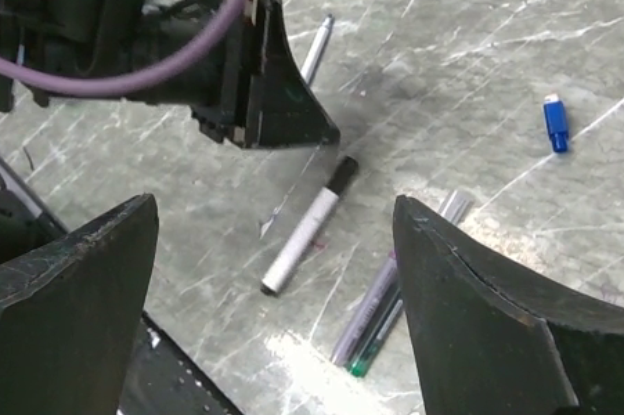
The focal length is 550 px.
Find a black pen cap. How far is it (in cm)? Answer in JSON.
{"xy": [346, 169], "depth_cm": 42.0}
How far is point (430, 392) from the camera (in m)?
0.11
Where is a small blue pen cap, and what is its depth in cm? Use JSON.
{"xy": [555, 114], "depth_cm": 35.5}
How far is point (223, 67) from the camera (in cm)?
34.3
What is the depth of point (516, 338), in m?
0.07
